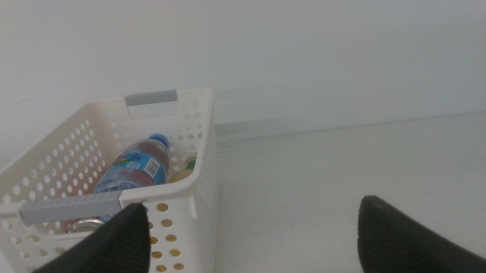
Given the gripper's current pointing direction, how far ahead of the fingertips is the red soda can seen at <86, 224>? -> Around 110 millimetres
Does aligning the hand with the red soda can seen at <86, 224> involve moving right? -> No
